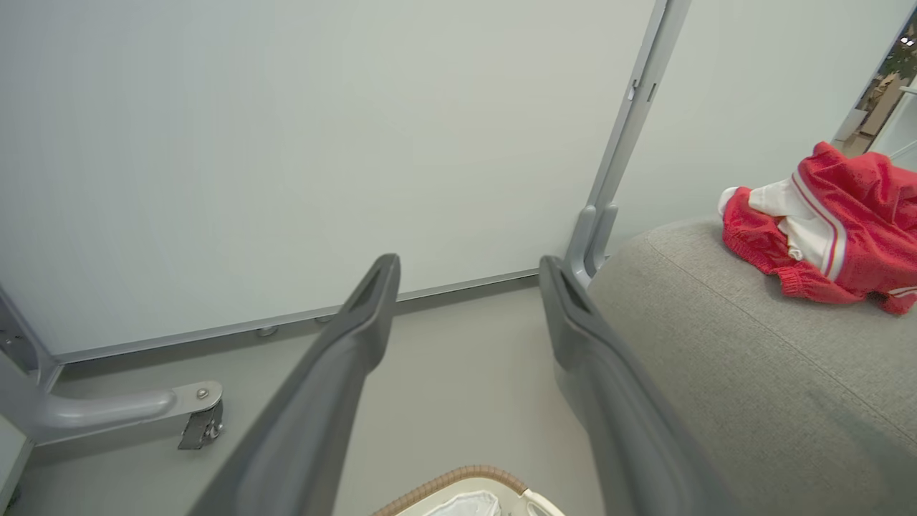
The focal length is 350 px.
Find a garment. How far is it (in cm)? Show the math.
Location: (819, 226)
Edge pixels: (811, 298), (835, 149)
Span in pixels = sqrt((835 - 811)**2 + (298 - 149)**2) = 151 px
Real span ~ 15.7 cm
Depth = focal length * real span / span in pixels = 350 * 15.7 / 151 = 36.4 cm
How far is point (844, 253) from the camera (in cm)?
33.8
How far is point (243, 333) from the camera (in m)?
0.65
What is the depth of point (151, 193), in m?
0.42
